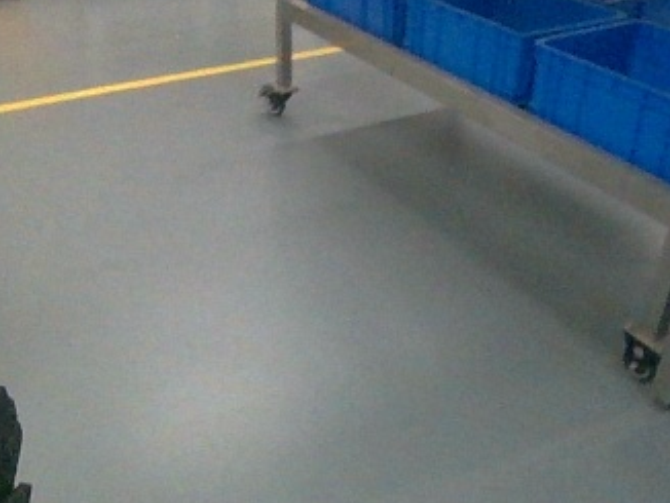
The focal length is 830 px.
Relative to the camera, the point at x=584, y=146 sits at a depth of 1.63 m.
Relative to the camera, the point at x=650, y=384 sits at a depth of 1.63 m.
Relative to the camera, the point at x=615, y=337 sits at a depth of 1.76 m.
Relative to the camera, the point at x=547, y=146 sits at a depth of 1.70 m.
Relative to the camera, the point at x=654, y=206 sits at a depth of 1.51 m.
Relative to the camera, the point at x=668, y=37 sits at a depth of 1.79 m.
